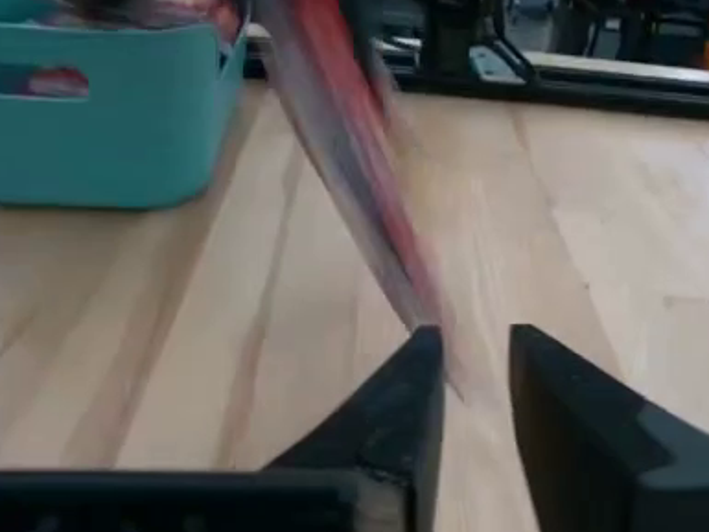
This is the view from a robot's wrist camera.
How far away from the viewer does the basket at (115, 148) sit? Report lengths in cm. 33.8
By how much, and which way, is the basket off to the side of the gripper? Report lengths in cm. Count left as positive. 18.3
